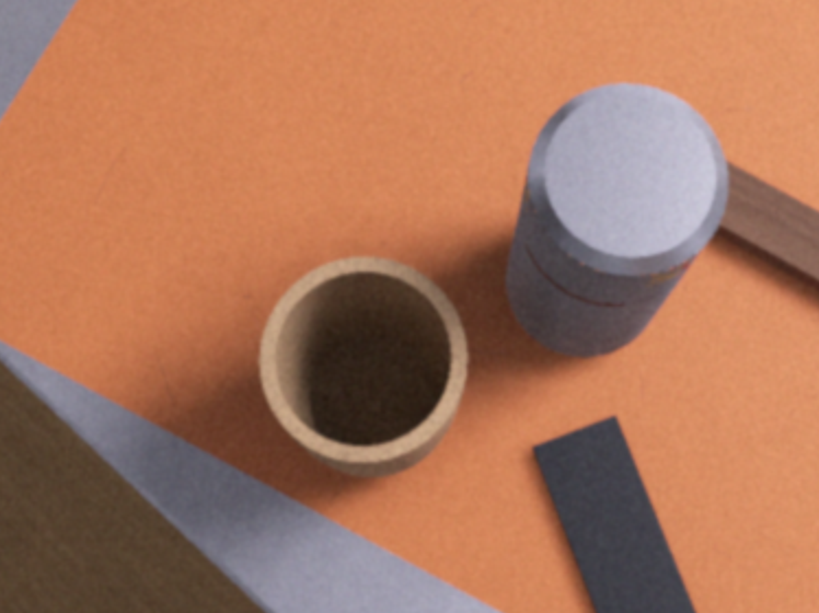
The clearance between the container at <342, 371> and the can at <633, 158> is 2.6 cm.
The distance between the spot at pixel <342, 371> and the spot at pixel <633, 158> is 16.0 cm.
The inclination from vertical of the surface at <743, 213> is 90°.
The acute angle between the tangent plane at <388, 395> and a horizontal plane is 0°.
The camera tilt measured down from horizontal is 78°.
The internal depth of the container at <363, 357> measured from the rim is 8.3 cm.
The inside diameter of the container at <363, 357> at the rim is 5.0 cm.
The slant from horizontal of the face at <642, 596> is 0°.
